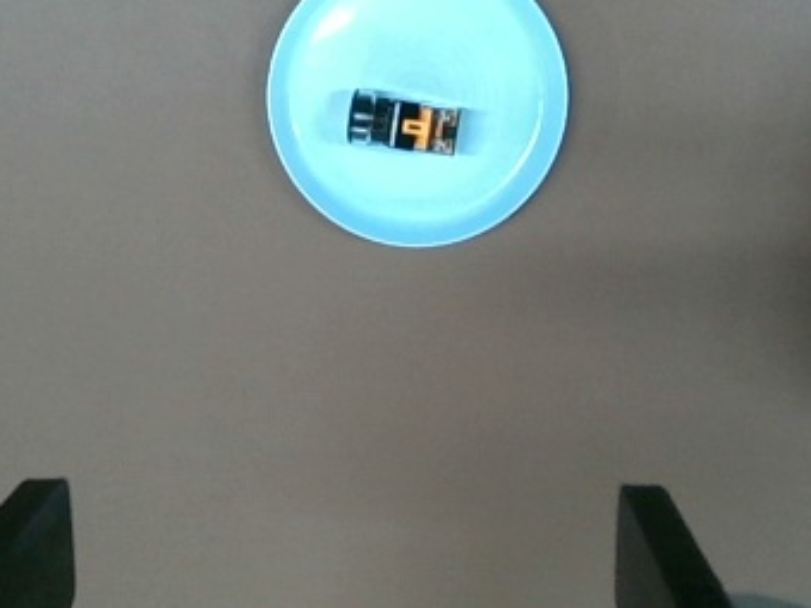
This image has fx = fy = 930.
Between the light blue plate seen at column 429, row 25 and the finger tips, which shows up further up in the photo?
the light blue plate seen at column 429, row 25
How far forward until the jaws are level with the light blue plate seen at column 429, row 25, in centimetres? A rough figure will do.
43
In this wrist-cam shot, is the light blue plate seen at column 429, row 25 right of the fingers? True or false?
true
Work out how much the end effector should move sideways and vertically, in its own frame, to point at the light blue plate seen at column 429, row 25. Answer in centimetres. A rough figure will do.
right: 3; up: 12
